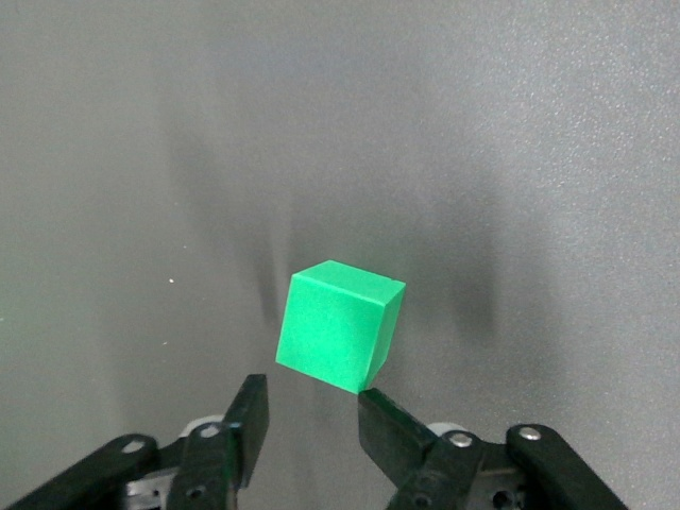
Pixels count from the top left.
What's the z-distance of the green cube at (340, 325) from the camera? Give it in mm. Roughly is fine. Just the number.
142

Give me the direct distance from pixel (301, 251) to the green cube at (340, 325). Give it in mm. Roughly is fine. Just the number.
50

Guess how far pixel (301, 251) is from the lens. Give it in mm. Roughly is fine. Just the number.
181

Pixel (402, 355) nearer to the lens than pixel (69, 378)? True or false?
true

